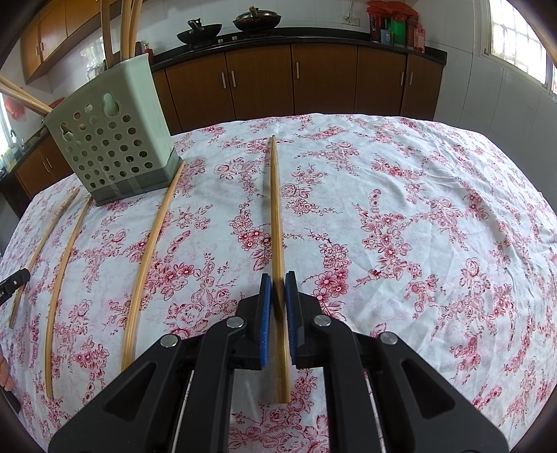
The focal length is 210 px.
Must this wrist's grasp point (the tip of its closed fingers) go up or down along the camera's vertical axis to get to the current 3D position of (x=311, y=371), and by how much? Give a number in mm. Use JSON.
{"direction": "down", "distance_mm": 39}

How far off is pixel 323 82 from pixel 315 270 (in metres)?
1.311

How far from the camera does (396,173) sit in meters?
0.194

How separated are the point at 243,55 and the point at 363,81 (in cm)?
74.0

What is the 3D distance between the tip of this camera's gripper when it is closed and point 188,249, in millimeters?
73

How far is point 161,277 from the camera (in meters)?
0.134

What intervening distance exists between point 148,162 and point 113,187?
0.198ft

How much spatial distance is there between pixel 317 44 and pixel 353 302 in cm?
131.8

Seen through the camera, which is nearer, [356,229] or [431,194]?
[356,229]

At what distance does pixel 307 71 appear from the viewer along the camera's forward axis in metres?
1.005

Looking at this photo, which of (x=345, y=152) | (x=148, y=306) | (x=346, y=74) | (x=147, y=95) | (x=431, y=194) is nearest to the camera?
(x=148, y=306)

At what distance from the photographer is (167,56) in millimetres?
1108

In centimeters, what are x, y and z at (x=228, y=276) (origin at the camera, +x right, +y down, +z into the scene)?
(-3.2, 3.2, 13.3)

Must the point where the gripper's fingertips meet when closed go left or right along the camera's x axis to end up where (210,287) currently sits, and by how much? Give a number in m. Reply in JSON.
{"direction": "left", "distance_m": 0.044}

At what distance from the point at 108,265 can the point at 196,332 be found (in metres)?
0.108

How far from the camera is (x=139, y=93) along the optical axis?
12.9cm

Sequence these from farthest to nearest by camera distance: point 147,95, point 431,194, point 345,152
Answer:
point 345,152
point 431,194
point 147,95

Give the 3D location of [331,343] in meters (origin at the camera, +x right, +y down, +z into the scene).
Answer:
(0.018, 0.039, 0.062)

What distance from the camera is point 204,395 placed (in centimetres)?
4.1

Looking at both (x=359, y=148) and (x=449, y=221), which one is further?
(x=359, y=148)

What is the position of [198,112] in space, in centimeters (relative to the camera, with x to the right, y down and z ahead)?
(-49.5, -70.2, 113.2)

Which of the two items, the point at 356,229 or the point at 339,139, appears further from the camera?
the point at 339,139

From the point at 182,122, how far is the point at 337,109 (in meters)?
1.002

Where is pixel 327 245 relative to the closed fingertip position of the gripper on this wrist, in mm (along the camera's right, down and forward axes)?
(32, -24, 13)

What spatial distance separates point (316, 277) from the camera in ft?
0.421

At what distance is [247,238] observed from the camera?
15.2 cm

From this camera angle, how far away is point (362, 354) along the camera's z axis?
0.062m
